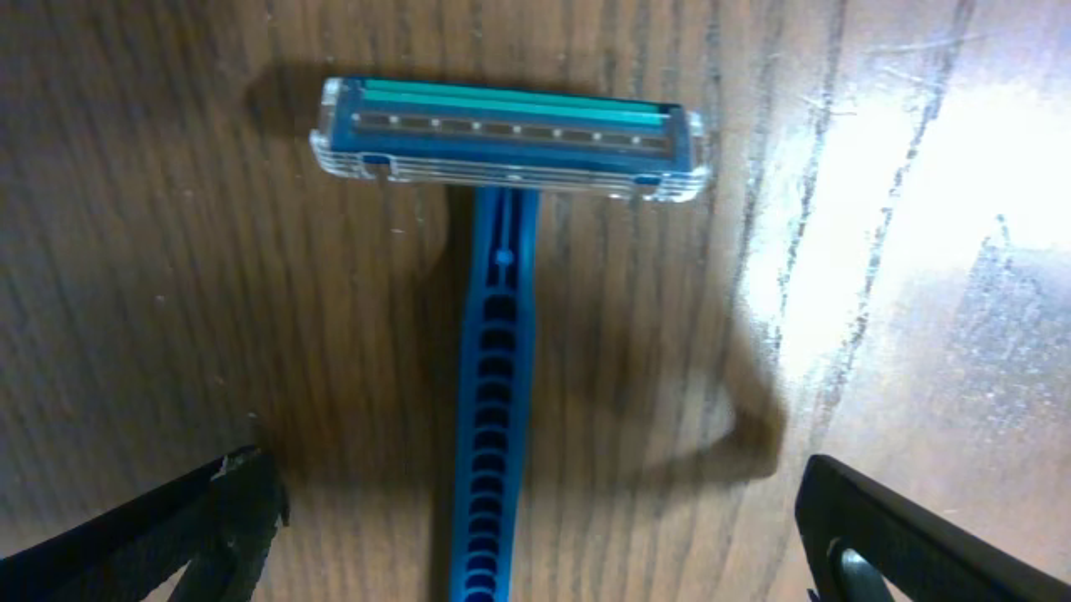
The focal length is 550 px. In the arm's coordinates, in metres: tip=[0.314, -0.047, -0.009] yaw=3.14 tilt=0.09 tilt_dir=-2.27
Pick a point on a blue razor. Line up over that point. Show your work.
Blue razor: pixel (497, 353)
Where the gripper would land: (528, 478)
Error right in the picture ≈ -0.005 m
Error up in the picture ≈ 0.031 m
Picture right, in the arm's axes = (cos(yaw), sin(yaw)) = (cos(3.14), sin(3.14)) = (-1.000, 0.002)
Picture up, in the arm's axes = (-sin(yaw), cos(yaw)) = (-0.002, -1.000)
Move = error right × picture right + error up × picture up = -0.005 × (-1.000, 0.002) + 0.031 × (-0.002, -1.000) = (0.005, -0.031) m
Goal = tip + move = (0.314, -0.047) + (0.005, -0.031) = (0.319, -0.078) m
Distance to move = √(0.005² + (-0.031)²) = 0.031 m
Lined up before the move (within 0.02 m)? 0.031 ≥ 0.02, so no
